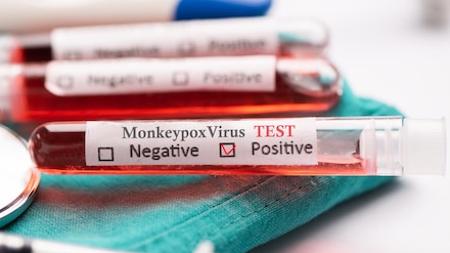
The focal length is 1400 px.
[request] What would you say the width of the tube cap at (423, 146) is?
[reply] 1.1 cm
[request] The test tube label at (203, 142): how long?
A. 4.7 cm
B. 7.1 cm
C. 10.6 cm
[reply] A
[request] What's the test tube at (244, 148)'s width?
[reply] 1.1 cm
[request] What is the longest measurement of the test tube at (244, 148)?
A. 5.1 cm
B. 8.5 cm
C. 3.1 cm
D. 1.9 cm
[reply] B
